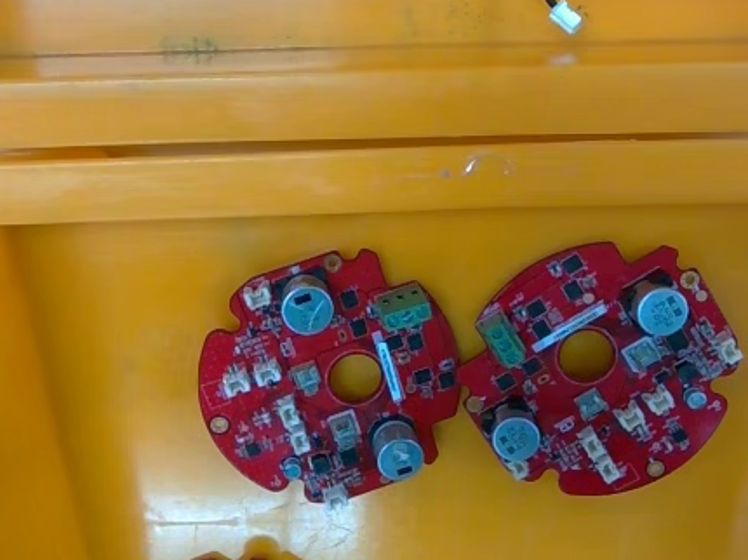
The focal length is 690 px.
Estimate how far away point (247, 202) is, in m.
0.161
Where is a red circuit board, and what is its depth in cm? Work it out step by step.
Pixel: (296, 416)
Edge pixels: (211, 434), (446, 320)
Span in the image = sqrt((446 - 211)^2 + (434 - 320)^2) = 261 px
True span ≈ 9.1 cm
Distance from the camera = focal length * true span / span in the image = 690 * 9.1 / 261 = 24.1 cm
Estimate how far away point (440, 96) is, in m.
0.152
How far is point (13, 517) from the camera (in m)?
0.230
